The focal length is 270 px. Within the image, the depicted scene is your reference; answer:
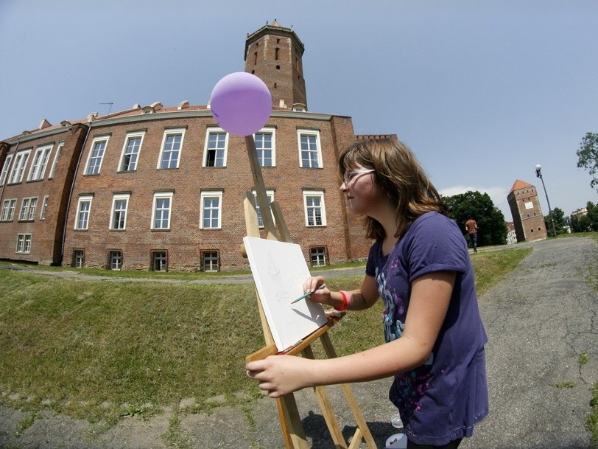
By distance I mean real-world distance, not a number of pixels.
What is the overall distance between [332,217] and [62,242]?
1870 centimetres

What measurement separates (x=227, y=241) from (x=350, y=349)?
13.7 meters

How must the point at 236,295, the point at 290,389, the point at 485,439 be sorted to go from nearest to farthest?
the point at 290,389
the point at 485,439
the point at 236,295

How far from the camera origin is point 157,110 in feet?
77.5

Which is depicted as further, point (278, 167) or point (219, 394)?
point (278, 167)

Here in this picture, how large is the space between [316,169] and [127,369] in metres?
16.4

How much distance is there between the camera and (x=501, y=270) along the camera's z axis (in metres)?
7.99

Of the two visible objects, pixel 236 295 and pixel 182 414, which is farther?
pixel 236 295

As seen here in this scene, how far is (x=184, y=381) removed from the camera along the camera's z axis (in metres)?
4.12

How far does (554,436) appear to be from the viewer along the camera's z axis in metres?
2.52

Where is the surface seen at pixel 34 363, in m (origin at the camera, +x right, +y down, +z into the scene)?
(-4.45, 2.33, 4.63)

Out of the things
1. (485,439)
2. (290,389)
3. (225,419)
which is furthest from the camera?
(225,419)

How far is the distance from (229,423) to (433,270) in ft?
11.5

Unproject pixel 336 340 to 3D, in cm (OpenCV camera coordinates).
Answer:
(70, 212, 502)

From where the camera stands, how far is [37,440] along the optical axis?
10.5ft

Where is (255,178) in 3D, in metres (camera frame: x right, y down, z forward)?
(-0.39, -0.40, 2.41)

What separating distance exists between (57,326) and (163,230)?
41.9 feet

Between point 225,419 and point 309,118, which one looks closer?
point 225,419

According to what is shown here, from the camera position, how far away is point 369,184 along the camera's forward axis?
1417 millimetres

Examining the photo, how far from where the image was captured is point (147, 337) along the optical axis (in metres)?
4.99

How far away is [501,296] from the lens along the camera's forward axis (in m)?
6.09

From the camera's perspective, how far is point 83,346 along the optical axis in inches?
192

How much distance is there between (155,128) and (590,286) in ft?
74.8
